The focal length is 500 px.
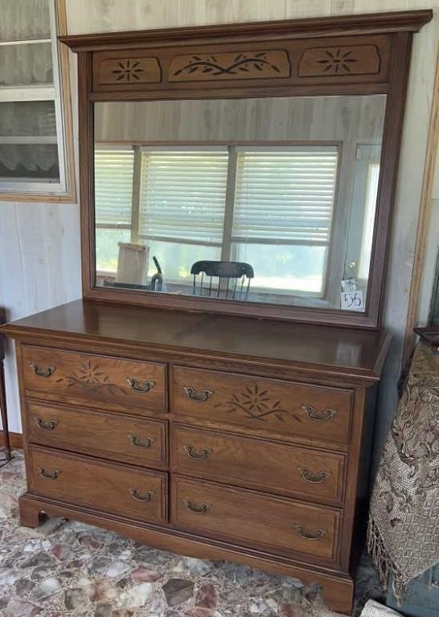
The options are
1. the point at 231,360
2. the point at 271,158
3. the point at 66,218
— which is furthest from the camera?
the point at 66,218

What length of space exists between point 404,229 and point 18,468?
2090mm

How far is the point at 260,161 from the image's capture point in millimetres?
1868

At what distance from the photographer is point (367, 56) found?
1.69 meters

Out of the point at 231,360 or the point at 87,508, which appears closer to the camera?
the point at 231,360

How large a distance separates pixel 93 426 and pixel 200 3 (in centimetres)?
161

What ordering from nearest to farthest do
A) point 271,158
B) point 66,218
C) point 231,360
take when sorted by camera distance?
1. point 231,360
2. point 271,158
3. point 66,218

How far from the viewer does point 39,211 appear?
229 centimetres

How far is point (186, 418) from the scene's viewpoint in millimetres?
1676

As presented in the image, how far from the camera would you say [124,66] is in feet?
6.45

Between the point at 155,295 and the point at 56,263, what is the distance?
1.89ft

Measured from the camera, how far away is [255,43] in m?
1.79

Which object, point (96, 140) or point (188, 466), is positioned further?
point (96, 140)

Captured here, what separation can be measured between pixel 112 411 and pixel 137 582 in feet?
2.01

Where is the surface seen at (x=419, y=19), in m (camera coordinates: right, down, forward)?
(0.64, -0.92, 1.59)

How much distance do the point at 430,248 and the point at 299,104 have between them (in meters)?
0.70

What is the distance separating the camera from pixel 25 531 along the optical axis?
203cm

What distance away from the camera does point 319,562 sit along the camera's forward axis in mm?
1643

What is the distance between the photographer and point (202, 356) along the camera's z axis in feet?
5.09

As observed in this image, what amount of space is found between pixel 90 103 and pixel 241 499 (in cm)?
164

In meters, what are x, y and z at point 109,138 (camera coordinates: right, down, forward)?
(-0.45, -0.70, 2.06)

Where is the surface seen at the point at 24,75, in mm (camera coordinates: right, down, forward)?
(-845, -1008, 2166)

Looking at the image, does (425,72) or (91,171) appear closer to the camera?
(425,72)
